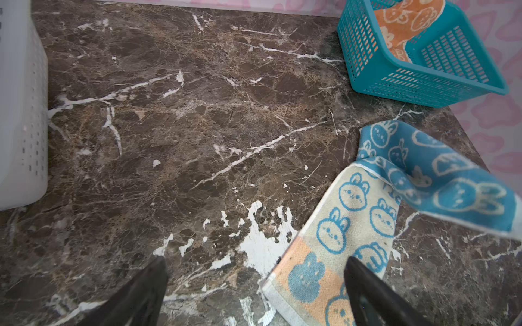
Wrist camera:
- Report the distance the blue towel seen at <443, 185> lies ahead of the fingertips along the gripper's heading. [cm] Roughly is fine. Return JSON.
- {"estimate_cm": 16}
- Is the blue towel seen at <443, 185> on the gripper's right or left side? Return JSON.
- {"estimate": "right"}
